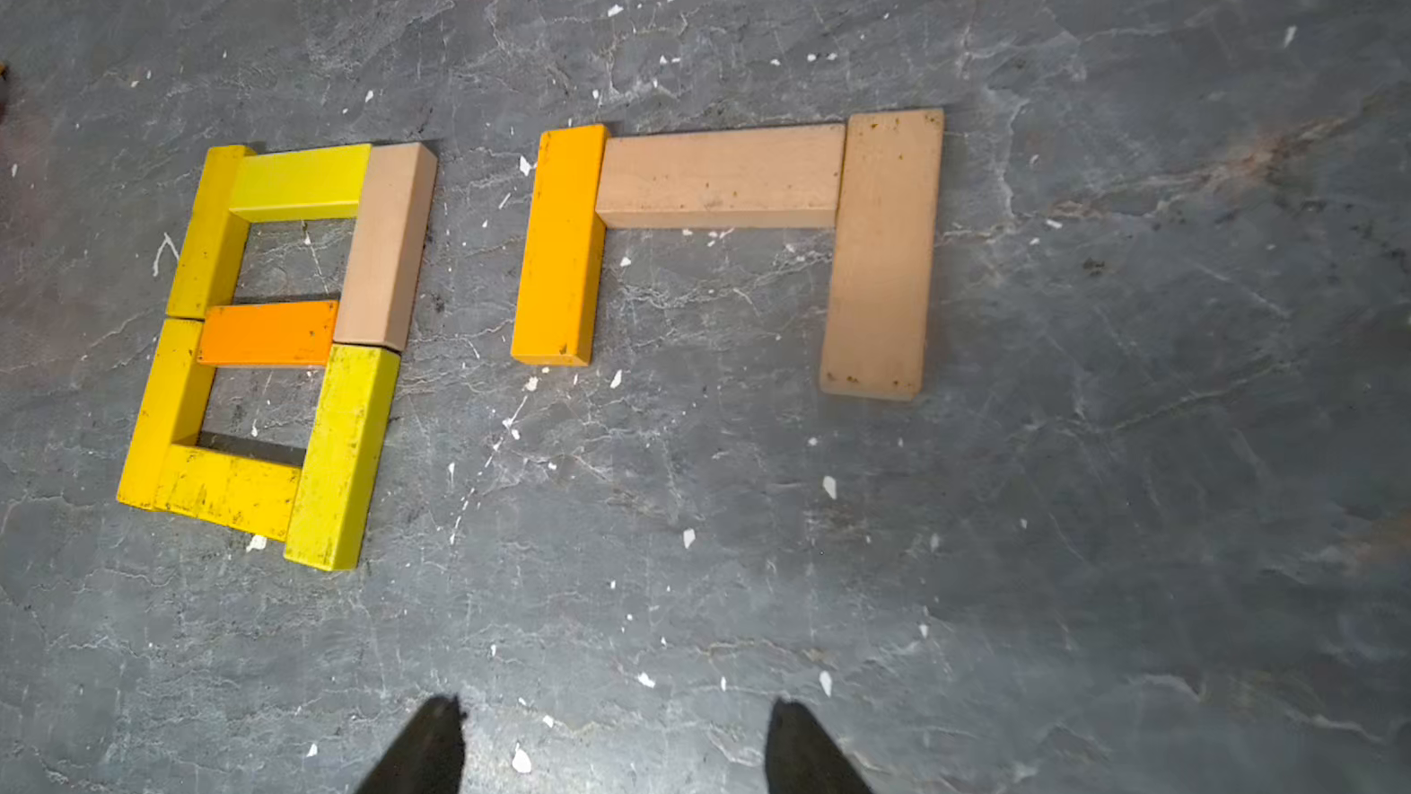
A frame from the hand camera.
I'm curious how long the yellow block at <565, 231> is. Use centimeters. Looks like 9.3 centimeters.
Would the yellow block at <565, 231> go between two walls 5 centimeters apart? Yes
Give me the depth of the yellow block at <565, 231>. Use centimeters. Depth: 24.2 centimeters.
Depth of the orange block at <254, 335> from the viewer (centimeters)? 29.4 centimeters.
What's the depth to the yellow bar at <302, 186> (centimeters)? It's 30.3 centimeters away.
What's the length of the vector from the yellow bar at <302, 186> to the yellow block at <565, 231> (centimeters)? It's about 15.4 centimeters.
